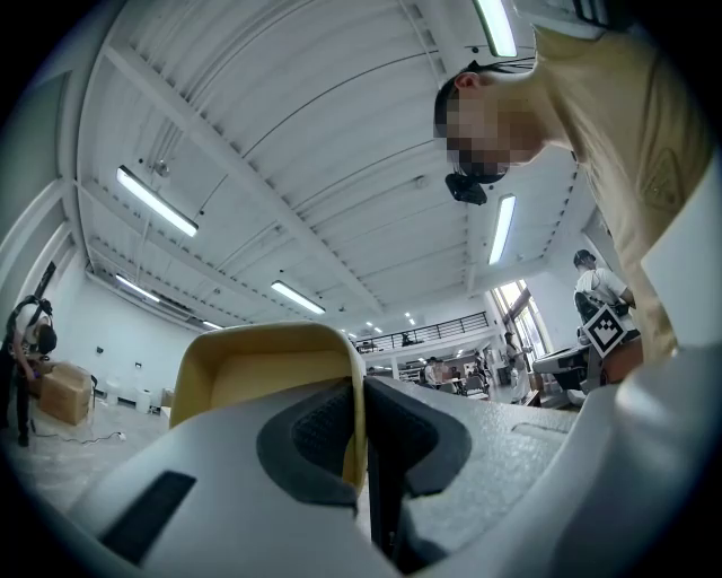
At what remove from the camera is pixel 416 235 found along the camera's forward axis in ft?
7.24

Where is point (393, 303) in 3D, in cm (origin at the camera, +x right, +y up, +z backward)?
(69.5, -28.6, -385.6)

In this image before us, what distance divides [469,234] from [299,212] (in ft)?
7.34

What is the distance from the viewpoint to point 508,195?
51.71 inches

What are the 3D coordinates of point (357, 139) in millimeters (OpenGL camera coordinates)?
(-48, 1313, -1202)

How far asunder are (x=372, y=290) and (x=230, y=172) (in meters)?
2.83

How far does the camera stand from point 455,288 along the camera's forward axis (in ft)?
11.05

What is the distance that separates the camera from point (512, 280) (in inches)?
113.69

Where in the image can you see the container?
(254,362)

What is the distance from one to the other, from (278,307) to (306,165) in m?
3.06

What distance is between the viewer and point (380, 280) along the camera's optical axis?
121.13 inches

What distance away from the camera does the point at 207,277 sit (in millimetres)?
2301

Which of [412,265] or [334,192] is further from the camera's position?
[412,265]

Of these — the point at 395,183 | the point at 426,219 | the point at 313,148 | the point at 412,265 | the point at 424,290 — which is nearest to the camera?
the point at 313,148

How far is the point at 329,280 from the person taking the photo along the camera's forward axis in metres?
2.95

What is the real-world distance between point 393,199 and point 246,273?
2.57 m

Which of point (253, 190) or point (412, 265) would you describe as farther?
point (412, 265)

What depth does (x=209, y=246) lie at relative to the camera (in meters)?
1.99
